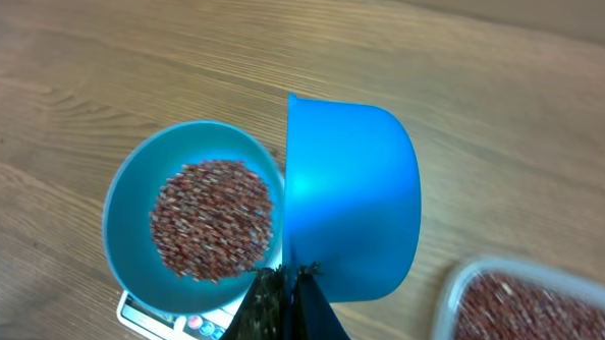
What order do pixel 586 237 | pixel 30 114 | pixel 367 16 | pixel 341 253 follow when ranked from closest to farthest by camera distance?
pixel 341 253, pixel 586 237, pixel 367 16, pixel 30 114

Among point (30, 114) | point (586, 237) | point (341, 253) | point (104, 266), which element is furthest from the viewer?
point (30, 114)

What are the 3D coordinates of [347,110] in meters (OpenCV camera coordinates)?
(0.017, -0.022, 0.124)

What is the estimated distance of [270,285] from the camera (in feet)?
0.261

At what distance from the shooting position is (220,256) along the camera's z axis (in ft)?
1.036

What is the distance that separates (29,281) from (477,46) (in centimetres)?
60.9

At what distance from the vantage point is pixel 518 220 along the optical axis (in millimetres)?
341

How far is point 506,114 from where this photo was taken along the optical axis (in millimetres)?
368

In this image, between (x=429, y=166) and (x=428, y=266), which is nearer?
(x=428, y=266)

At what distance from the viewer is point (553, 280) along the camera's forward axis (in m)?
0.265

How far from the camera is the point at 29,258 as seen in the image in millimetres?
399

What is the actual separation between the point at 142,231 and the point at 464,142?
0.351 metres

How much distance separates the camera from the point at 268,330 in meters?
0.061

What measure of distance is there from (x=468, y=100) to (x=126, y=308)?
0.443m

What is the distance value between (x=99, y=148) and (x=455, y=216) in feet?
1.443

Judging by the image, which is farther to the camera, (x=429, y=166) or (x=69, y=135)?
(x=69, y=135)

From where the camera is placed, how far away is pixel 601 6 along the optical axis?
38.2 cm

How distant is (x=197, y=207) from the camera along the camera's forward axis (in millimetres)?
324

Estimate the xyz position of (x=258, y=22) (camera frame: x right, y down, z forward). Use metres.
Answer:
(-0.060, -0.198, 0.439)

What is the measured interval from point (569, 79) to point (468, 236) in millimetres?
212

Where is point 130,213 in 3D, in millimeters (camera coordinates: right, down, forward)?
(-164, 41, 311)

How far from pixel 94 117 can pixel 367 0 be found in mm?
395

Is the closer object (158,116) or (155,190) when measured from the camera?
(155,190)
